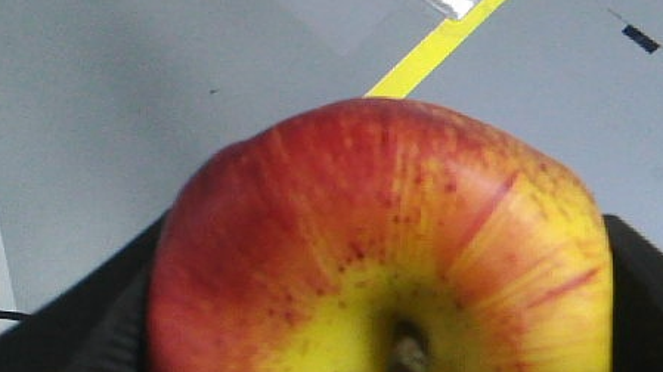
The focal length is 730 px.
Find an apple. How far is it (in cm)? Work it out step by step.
Pixel: (383, 284)
Opposite edges: (151, 279), (612, 279)
Apparent span = 612 − 151 = 461 px
Physical span ≈ 6.2 cm
Distance from the camera = focal length × physical span / apparent span = 730 × 6.2 / 461 = 9.8 cm
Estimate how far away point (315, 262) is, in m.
0.094
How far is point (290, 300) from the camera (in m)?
0.093
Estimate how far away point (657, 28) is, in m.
1.281
